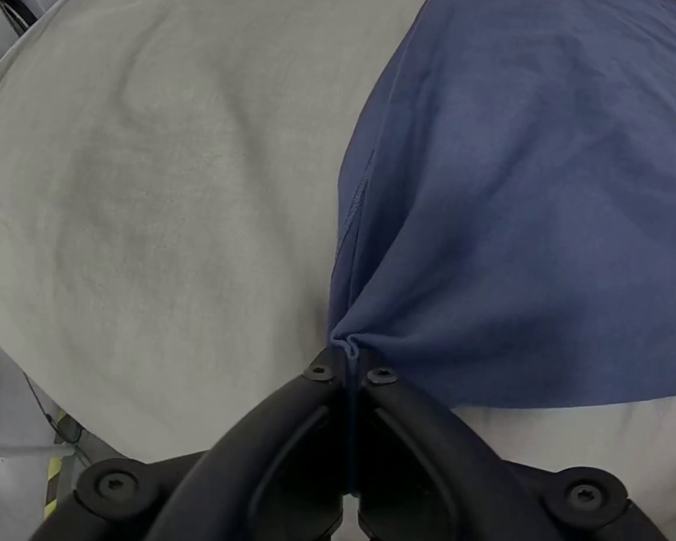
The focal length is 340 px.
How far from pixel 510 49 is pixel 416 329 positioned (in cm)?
17.9

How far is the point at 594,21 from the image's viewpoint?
0.526 feet

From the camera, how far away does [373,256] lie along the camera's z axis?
13.7 cm

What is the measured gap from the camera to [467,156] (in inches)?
5.51

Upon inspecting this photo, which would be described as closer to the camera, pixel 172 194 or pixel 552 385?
pixel 552 385

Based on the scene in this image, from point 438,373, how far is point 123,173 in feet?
0.66

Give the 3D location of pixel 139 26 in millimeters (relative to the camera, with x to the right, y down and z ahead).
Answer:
(-214, -236, 244)

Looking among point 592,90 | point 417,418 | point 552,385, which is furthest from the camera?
point 592,90

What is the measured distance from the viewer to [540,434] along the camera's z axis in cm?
11.1

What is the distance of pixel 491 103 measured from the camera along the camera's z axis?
0.484 ft

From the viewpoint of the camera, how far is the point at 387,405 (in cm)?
7.9

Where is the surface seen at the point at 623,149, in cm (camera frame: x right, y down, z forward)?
(15.4, -5.7, 12.9)

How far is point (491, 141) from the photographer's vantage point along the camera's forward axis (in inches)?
5.52

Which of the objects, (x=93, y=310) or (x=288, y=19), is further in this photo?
(x=288, y=19)

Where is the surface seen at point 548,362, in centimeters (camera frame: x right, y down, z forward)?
(8.3, 4.1, 11.6)

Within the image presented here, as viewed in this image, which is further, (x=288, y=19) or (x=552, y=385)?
(x=288, y=19)

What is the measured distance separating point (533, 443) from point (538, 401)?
0.02m

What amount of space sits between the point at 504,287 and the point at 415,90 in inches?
4.38

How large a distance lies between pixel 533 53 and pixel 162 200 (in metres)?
0.24

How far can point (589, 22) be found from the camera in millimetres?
160

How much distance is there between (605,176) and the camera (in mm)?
129

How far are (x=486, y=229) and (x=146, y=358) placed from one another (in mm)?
160

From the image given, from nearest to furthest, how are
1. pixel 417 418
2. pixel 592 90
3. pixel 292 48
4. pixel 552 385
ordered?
pixel 417 418, pixel 552 385, pixel 592 90, pixel 292 48
